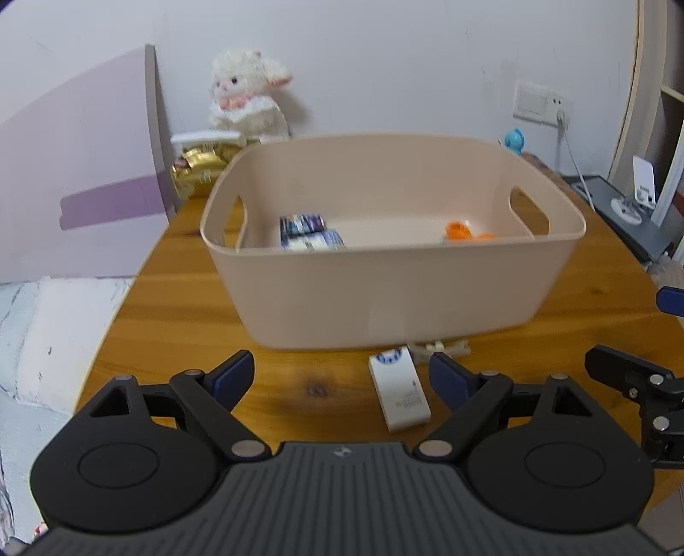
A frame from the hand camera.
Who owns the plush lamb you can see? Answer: I can't tell from a photo.
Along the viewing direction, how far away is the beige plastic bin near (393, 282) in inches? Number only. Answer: 7.7
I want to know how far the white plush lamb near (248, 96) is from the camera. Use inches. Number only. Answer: 18.9
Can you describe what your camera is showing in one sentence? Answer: A large beige bin with a few small items inside stands on a wooden table, with a small white box in front of it, a plush lamb behind it, and black gripper parts in the foreground.
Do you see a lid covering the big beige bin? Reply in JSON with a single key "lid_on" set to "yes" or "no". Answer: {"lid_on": "no"}
